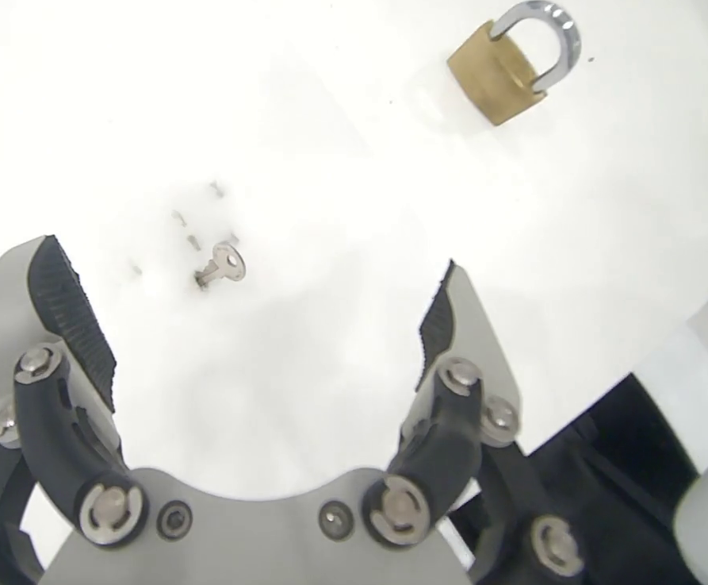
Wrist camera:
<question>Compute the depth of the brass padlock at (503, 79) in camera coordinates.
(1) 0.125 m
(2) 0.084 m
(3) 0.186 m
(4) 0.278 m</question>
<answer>3</answer>
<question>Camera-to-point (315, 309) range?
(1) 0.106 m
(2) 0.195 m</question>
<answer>2</answer>
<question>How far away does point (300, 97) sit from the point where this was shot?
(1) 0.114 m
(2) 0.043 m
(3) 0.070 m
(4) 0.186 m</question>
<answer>4</answer>
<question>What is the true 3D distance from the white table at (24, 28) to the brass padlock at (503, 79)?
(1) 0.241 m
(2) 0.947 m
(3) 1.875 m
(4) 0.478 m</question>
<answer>1</answer>
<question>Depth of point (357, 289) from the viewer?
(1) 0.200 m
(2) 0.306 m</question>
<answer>1</answer>
